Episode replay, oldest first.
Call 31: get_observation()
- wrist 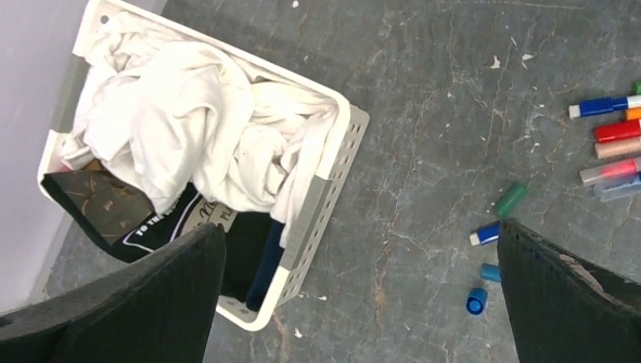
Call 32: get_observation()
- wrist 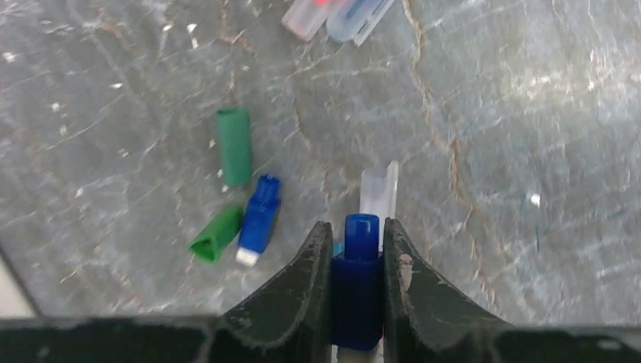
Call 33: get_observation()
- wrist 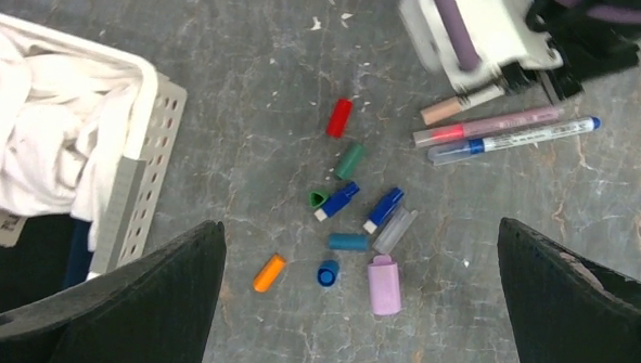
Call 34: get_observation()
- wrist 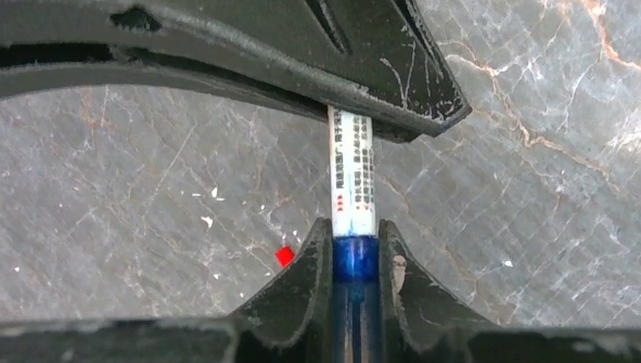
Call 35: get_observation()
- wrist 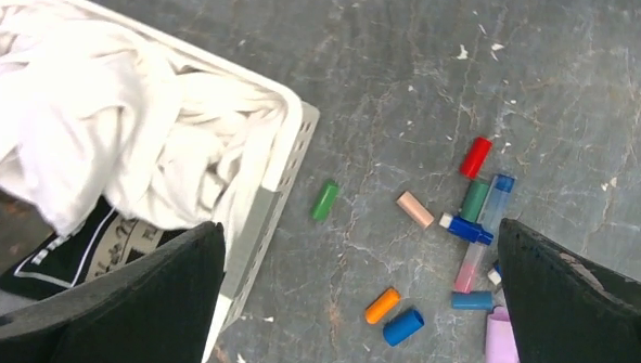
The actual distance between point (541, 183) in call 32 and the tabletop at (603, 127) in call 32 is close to 31 mm.
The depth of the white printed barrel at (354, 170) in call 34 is 117 mm.
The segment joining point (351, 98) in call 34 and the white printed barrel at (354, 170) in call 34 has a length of 18 mm.
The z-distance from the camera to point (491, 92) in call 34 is 279 mm.
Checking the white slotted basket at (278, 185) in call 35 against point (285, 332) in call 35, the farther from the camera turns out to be point (285, 332) in call 35.
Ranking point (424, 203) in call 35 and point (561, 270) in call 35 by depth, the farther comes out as point (424, 203) in call 35.
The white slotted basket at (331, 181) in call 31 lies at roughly 366 mm from the camera.
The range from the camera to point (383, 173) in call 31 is 426 mm.
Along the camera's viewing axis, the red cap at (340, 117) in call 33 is 371 mm out.
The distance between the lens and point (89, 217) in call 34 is 430 mm.
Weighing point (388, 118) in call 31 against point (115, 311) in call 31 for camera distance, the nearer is point (115, 311) in call 31.
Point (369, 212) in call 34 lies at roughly 116 mm from the camera.
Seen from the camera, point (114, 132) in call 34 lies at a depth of 399 mm.
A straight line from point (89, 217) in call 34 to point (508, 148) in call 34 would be 354 mm long.
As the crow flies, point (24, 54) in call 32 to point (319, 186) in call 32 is 135 mm.
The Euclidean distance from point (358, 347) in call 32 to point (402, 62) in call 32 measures 106 mm.
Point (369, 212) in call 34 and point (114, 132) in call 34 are 339 mm apart.
